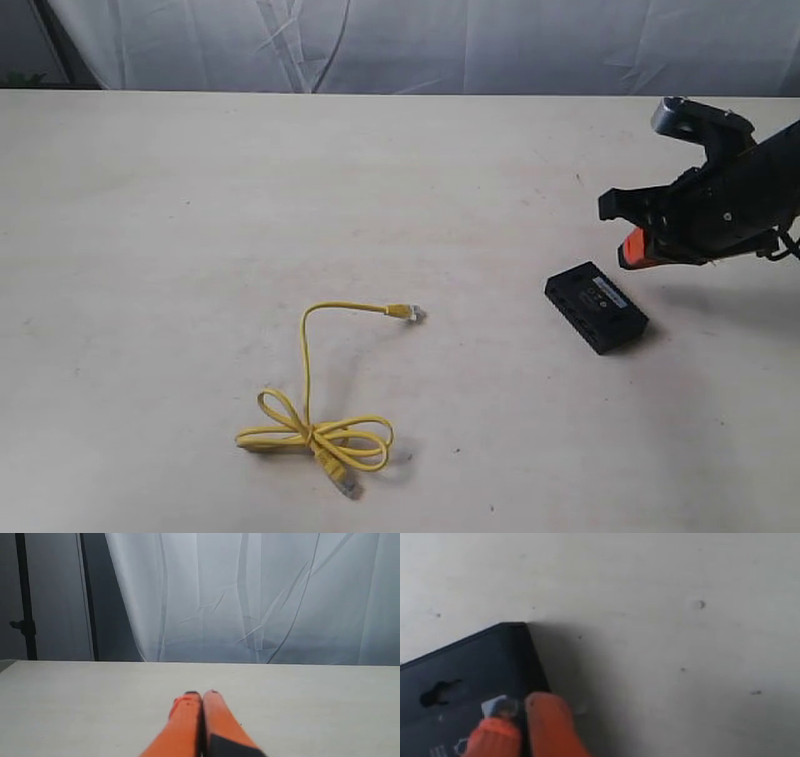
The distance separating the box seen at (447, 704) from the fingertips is 1.9 inches.
